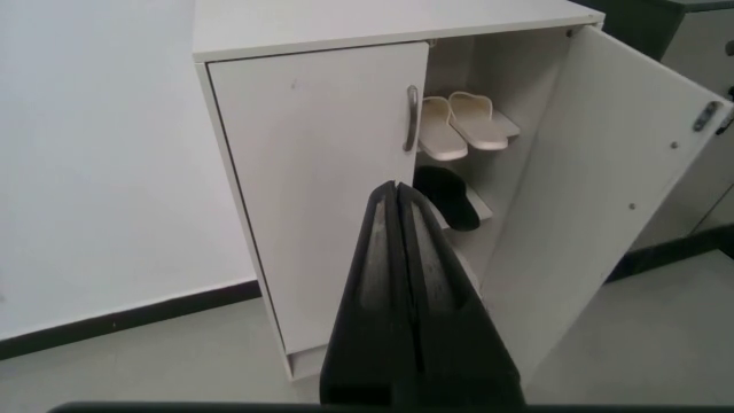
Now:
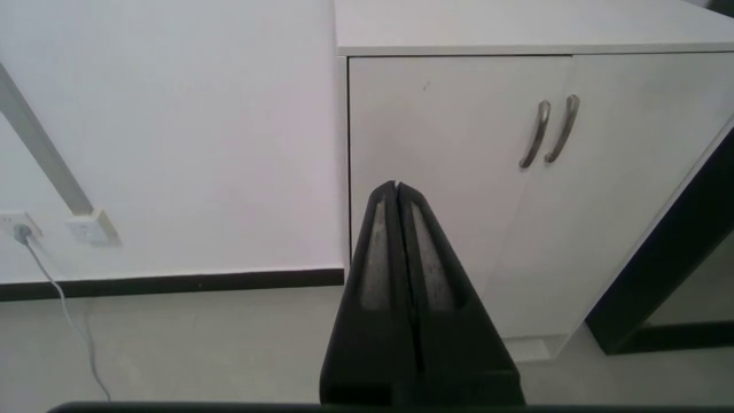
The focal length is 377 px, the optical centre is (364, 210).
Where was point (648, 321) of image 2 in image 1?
hidden
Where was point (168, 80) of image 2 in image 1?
[27, 108]
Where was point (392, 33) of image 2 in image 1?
[250, 36]
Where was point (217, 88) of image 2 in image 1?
[90, 111]
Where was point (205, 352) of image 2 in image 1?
[132, 395]
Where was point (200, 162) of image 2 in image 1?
[87, 193]
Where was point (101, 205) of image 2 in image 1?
out of view
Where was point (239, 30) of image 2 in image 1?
[102, 47]
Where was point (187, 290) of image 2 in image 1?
[102, 333]
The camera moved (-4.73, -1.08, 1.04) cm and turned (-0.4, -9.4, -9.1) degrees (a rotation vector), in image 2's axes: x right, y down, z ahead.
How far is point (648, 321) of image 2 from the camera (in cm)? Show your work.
In image 1: hidden, so can't triangulate
Depth by eye: about 74.3 cm
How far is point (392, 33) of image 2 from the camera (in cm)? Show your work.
In image 1: (250, 36)
Lens distortion: small
With the camera's turn undone = (250, 36) rotated by (0.4, 9.4, 9.1) degrees = (342, 27)
Shift in x = 342 - 392 = -50 px
Pixels from centre = 342 - 364 = -22 px
Depth = (focal length * move right - pixels from centre * move ahead) / shift = (377 * (-4.73) - (-22) * 1.04) / (-50) = (-1783.21 - (-22.88)) / (-50) = -1760.33 / (-50) = 35.2 cm
